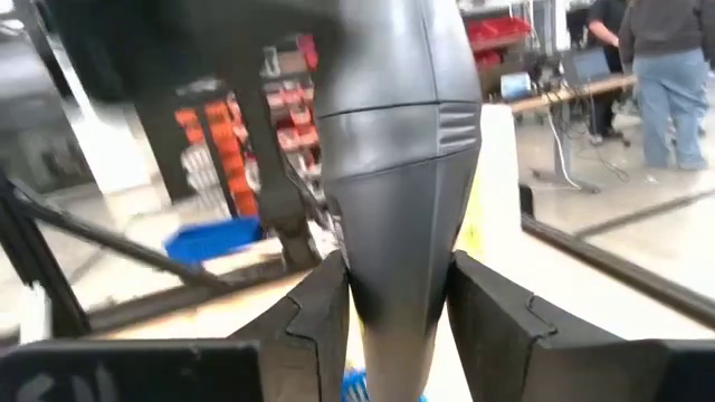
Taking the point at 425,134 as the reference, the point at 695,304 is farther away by 28.0 cm.
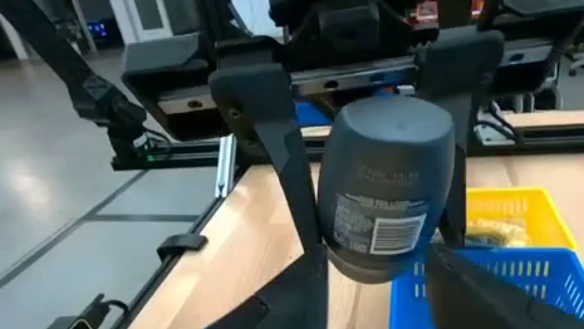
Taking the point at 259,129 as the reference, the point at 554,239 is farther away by 19.5 cm.
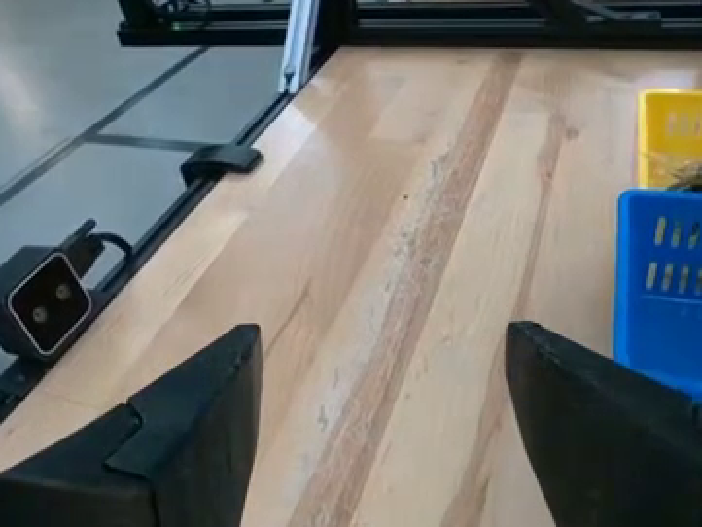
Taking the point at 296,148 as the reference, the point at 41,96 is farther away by 234.9 cm.
